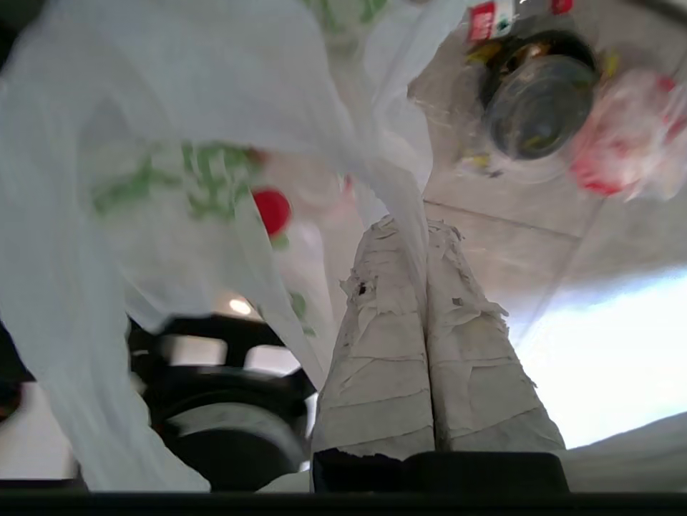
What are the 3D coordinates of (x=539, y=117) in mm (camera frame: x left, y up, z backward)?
(-279, 200, -645)

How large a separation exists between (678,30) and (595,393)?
0.732 meters

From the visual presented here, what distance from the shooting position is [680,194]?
778 mm

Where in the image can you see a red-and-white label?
(490, 19)

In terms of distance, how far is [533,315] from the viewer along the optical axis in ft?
2.825

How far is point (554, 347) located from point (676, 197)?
35.6cm

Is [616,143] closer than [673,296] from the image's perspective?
Yes

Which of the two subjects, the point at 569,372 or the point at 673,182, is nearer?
the point at 673,182

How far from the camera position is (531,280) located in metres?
0.816

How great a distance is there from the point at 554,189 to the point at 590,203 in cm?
8.0

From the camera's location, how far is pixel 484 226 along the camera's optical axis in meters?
0.748

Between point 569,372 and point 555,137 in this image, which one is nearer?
point 555,137

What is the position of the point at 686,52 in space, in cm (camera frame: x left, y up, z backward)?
(-51.4, 30.7, -65.9)

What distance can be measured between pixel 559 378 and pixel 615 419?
0.242 metres

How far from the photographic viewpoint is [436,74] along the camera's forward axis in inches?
24.72

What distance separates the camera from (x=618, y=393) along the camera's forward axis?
3.303 feet

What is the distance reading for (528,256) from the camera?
0.789 m

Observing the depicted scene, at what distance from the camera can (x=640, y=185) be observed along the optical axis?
752mm
